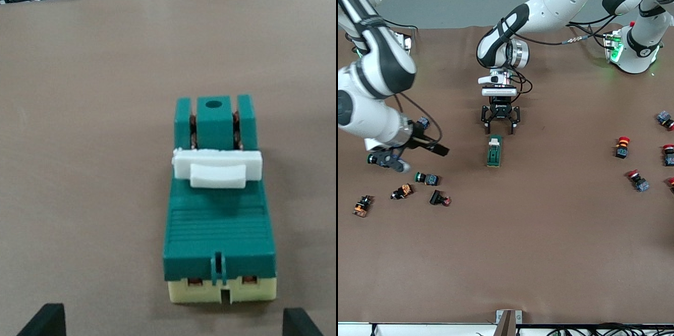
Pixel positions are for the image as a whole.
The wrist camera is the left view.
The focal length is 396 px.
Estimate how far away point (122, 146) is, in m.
0.27
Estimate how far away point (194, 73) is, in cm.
36.8
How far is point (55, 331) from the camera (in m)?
0.14
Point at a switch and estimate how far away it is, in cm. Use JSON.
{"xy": [219, 207], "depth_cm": 16.9}
